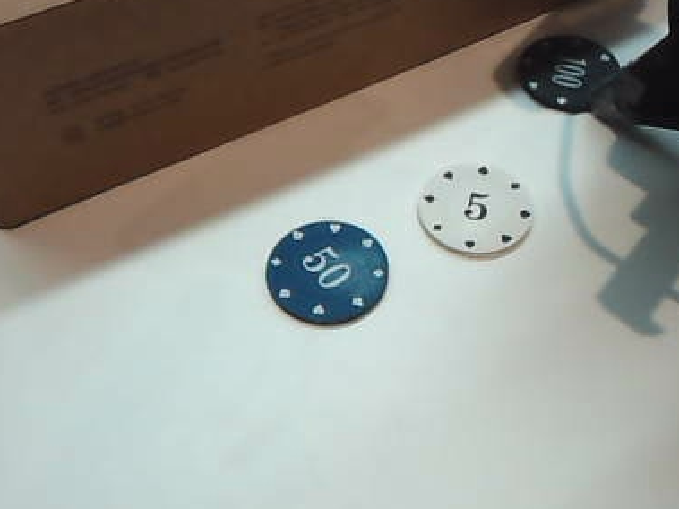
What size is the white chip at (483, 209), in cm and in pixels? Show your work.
Actual size: about 3.7 cm
Edges: (418, 209), (531, 209)
Apparent size = 531 - 418 = 113 px
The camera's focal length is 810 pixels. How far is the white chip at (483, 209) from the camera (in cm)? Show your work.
Distance = focal length * actual size / apparent size = 810 * 3.7 / 113 = 26.5 cm
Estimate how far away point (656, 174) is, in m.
0.281
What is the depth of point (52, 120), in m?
0.239
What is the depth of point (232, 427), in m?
0.227
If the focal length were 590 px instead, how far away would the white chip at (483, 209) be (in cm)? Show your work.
Distance = focal length * actual size / apparent size = 590 * 3.7 / 113 = 19.3 cm
